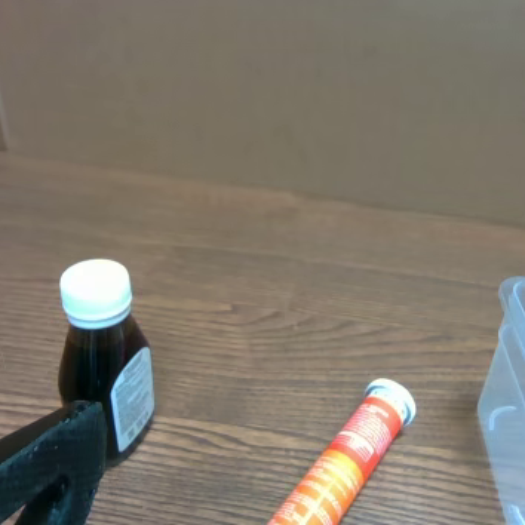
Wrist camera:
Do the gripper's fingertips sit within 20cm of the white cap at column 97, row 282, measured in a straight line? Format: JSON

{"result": true}

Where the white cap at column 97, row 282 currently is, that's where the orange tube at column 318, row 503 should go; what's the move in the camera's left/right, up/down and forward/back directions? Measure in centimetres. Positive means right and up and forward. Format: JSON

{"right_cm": -9.9, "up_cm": 10.5, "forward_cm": -1.0}

